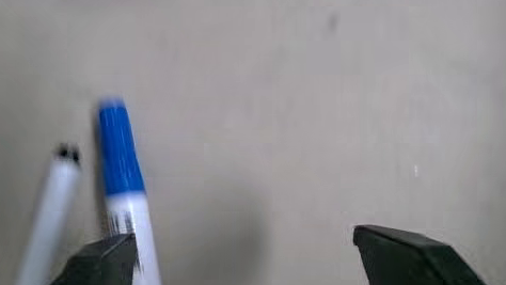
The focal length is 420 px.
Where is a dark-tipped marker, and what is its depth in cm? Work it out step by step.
Pixel: (46, 236)
Opposite edges: (28, 240), (58, 248)
Span in the image = sqrt((58 - 28)^2 + (248 - 240)^2) = 31 px
Physical span ≈ 1.0 cm
Distance = focal length * physical span / span in the image = 420 * 1.0 / 31 = 13.5 cm
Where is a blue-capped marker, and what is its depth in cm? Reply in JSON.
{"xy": [148, 278], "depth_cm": 13.2}
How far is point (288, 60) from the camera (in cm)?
15.0
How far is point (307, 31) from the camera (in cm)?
15.0
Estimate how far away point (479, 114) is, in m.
0.150
